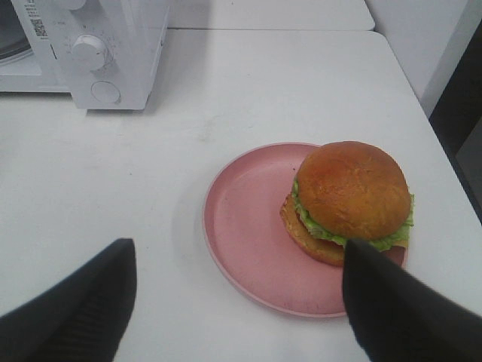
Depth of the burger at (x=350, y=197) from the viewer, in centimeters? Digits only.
31.4
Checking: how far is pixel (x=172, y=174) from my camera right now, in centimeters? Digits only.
46.3
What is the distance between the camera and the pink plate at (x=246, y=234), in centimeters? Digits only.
39.6
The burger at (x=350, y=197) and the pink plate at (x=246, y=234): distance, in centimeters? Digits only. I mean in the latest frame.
12.8
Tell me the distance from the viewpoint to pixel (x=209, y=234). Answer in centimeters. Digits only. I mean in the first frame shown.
37.8
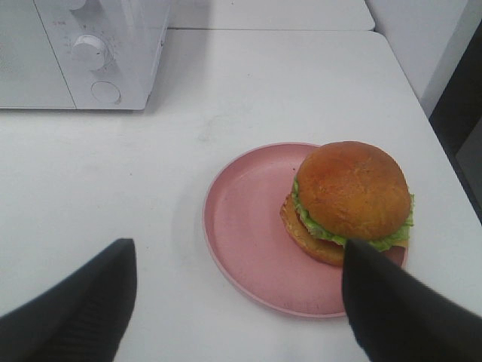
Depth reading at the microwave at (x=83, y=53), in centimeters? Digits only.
43.4
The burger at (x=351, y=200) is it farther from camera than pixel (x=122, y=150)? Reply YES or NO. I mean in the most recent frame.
NO
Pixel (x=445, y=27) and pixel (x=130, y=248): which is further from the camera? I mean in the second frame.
pixel (x=445, y=27)
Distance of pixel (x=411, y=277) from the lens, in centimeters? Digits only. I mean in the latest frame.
9.3
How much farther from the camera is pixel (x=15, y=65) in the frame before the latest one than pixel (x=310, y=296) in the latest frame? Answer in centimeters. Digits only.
13.6
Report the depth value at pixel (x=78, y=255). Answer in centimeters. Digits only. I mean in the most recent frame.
38.8
